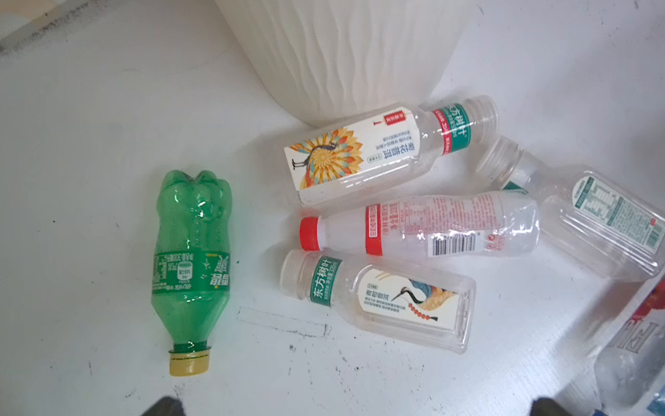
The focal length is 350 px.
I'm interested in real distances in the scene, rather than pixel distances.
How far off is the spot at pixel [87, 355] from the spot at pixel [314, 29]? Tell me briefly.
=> About 34.0 cm apart.
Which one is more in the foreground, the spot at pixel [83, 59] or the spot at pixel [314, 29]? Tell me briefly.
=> That's the spot at pixel [314, 29].
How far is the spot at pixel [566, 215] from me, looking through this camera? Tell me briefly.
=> It's roughly 27.7 cm from the lens.
